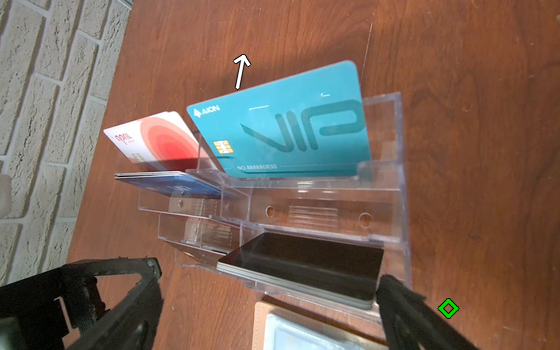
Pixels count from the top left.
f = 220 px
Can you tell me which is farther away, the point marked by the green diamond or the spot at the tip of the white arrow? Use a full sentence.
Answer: In this photo, of the point marked by the green diamond and the spot at the tip of the white arrow, the more distant one is the spot at the tip of the white arrow.
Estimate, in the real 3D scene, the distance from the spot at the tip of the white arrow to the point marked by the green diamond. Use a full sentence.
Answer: The distance separating the spot at the tip of the white arrow and the point marked by the green diamond is roughly 10.9in.
